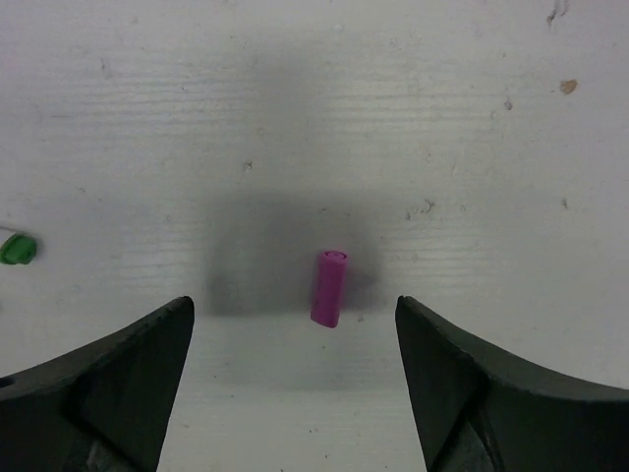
Q1. If I drew a straight line from the green pen cap at x=17, y=248 to the pink pen cap at x=330, y=287, how long would it be? Don't use digits.
A1. One hundred twenty-four millimetres

Q2. How far is it from the spot at x=265, y=361 over to the spot at x=428, y=189? Don't use digits.
A2. One hundred five millimetres

Q3. The spot at x=348, y=76 and the spot at x=249, y=17: distance? Don't use digits.
A3. Forty millimetres

Q4. Is the pink pen cap at x=330, y=287 less than 80 millimetres away from where the picture was taken? (Y/N)
A4. N

Q5. Find the depth of the green pen cap at x=17, y=248. Don't use digits.
A5. One hundred forty-seven millimetres

Q6. Find the depth of the spot at x=42, y=69. Don't use digits.
A6. One hundred thirty-five millimetres

Q7. Judge whether the spot at x=249, y=17 lies more than 200 millimetres away from the camera. (Y/N)
A7. N

Q8. In terms of depth, which comes first from the camera: the spot at x=348, y=76 or the spot at x=265, y=361?
A8. The spot at x=348, y=76

